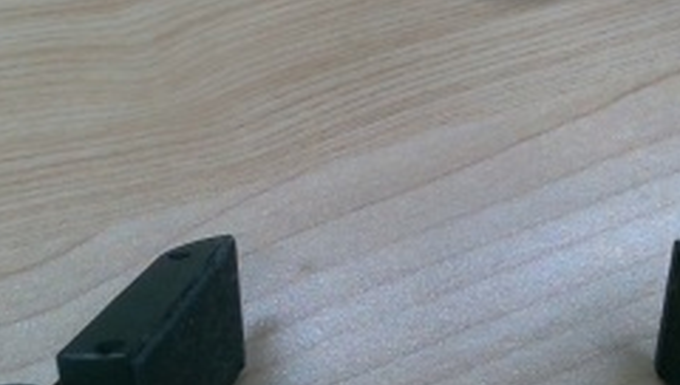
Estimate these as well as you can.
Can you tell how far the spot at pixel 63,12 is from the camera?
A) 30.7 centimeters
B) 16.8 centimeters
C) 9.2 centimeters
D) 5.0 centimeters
B)
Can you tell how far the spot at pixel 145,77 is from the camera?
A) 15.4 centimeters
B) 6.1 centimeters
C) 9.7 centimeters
A)
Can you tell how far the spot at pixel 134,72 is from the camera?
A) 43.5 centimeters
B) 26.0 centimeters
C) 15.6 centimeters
C)
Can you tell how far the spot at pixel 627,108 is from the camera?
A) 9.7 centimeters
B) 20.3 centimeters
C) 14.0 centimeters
C)
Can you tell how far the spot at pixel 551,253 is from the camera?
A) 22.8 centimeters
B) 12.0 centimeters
B)
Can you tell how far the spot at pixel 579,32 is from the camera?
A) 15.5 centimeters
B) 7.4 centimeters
A)
